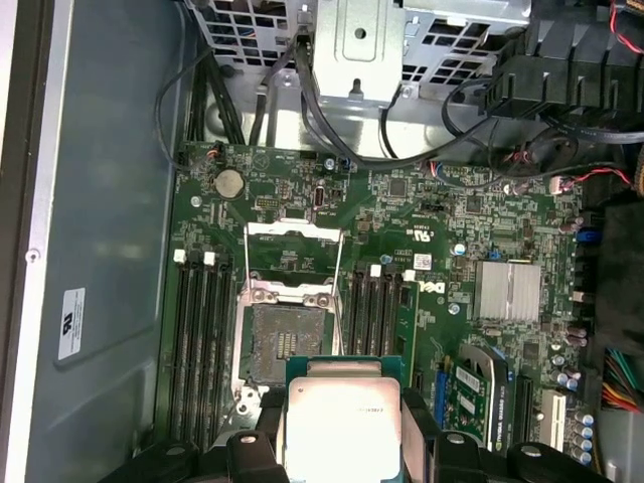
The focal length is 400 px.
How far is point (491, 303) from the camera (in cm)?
28.4
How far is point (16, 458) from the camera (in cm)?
13.6
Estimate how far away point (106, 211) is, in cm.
19.4
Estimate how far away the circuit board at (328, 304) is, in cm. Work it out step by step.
Physical span: about 29.8 cm
Edge pixels: (165, 291), (566, 323)
Span in the image = sqrt((566 - 165)^2 + (323 - 291)^2) = 402 px
Depth = focal length * physical span / span in the image = 400 * 29.8 / 402 = 29.7 cm
